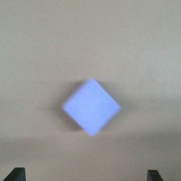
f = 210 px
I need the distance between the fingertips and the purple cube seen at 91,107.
14.2 centimeters
